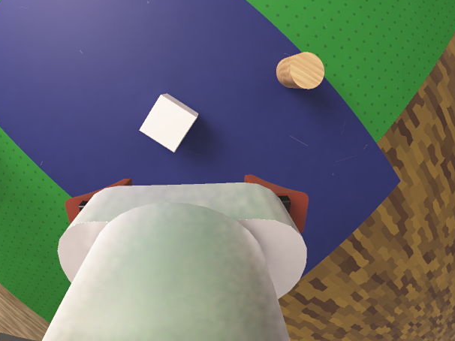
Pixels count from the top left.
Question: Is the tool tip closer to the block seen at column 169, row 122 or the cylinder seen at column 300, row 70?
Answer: block

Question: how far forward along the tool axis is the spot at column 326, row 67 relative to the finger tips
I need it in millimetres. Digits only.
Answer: 159

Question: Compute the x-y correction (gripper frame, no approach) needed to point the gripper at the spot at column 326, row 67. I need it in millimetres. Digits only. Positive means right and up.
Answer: 161, 80

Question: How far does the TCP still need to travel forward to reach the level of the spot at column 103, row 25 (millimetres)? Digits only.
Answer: 167

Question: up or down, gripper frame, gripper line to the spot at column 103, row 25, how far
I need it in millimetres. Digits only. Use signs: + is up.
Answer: 130

